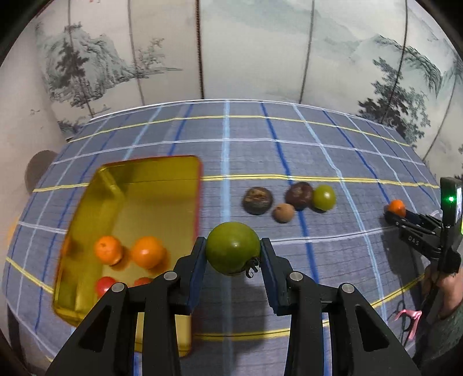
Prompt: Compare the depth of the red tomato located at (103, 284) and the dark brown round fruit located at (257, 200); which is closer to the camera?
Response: red tomato

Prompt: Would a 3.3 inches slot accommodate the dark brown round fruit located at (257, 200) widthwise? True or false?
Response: true

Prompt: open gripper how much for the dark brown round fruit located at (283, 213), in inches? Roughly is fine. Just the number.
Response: 1

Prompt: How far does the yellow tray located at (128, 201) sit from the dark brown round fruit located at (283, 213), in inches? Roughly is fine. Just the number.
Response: 9

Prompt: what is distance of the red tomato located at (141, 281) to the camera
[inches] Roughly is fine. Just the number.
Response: 6

